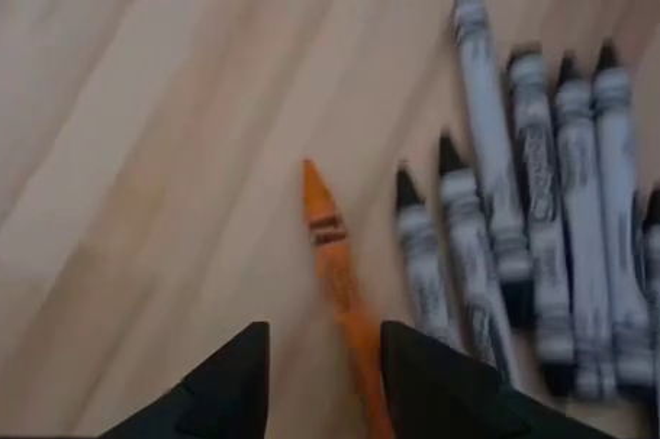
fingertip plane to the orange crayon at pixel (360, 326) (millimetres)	6
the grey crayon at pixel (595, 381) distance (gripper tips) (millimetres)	60
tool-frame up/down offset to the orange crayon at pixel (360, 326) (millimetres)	2 up
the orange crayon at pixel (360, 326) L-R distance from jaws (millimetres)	7 to the right
